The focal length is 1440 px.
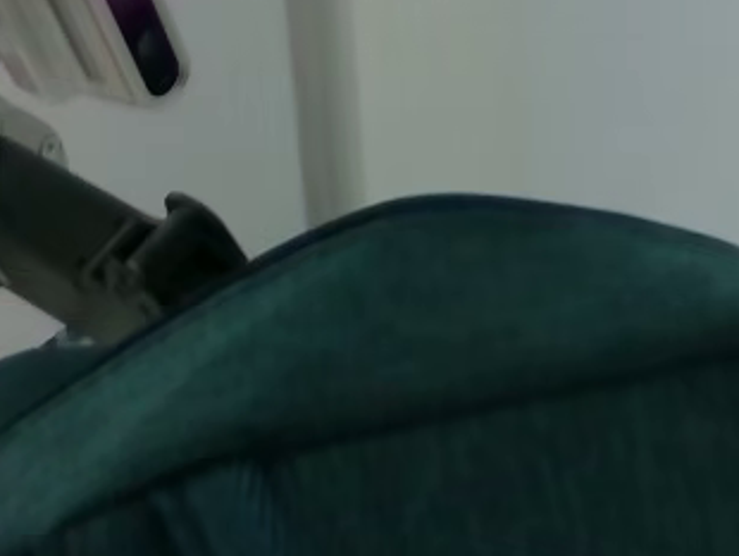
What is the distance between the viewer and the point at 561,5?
79.9cm

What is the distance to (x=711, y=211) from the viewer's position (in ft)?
2.26

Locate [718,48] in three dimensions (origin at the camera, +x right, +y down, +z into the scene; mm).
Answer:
(162, -106, 669)

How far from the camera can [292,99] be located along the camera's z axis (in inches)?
51.29

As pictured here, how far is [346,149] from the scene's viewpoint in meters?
1.14

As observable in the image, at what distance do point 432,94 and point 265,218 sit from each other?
1.285ft

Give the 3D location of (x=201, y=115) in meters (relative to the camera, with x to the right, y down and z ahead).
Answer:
(-0.149, -0.144, 1.307)

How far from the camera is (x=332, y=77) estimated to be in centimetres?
114.6

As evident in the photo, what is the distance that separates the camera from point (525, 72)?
847 millimetres

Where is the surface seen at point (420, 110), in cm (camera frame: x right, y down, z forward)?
(3.5, -11.4, 99.4)

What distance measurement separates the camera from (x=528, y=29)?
2.746ft

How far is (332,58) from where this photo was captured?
1141 mm

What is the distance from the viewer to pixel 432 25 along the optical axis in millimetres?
959
